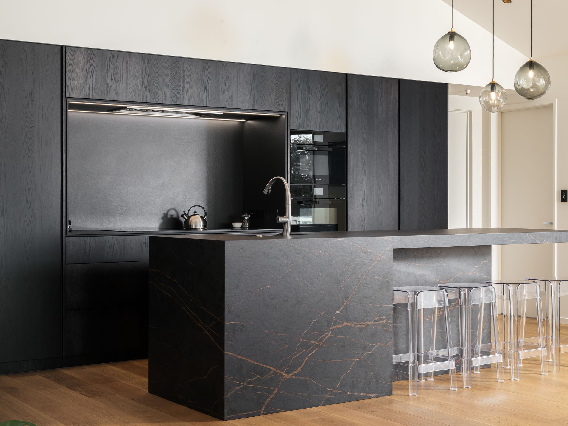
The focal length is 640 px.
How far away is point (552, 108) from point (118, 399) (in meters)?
5.20

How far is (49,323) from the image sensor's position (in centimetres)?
440

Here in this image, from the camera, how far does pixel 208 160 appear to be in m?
5.64

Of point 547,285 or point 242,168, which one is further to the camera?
point 242,168

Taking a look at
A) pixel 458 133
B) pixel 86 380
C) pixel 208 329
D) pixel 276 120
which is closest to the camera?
pixel 208 329

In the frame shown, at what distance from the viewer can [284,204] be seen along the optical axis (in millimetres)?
5375

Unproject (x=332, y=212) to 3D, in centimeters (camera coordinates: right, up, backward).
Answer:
(43, 0, -564)

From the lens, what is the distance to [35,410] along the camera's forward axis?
3.43 metres

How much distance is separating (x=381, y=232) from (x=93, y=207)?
2370 mm

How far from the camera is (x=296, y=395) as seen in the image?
133 inches

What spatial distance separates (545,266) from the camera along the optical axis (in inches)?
261

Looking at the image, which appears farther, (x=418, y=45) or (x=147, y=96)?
(x=418, y=45)

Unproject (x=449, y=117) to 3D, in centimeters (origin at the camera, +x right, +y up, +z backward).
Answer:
(182, 105, -702)

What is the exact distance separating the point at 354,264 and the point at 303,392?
755mm

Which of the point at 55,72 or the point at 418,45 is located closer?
the point at 55,72

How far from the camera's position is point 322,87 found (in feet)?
18.1

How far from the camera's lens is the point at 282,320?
3348mm

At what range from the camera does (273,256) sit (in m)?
3.31

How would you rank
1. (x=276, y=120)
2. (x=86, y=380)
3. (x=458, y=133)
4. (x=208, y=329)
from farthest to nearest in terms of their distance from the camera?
(x=458, y=133)
(x=276, y=120)
(x=86, y=380)
(x=208, y=329)

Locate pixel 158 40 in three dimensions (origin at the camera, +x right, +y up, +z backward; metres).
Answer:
(-0.95, 1.30, -4.80)

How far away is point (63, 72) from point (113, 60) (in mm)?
365

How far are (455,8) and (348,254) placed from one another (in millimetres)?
3749

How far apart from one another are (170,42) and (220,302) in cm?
247
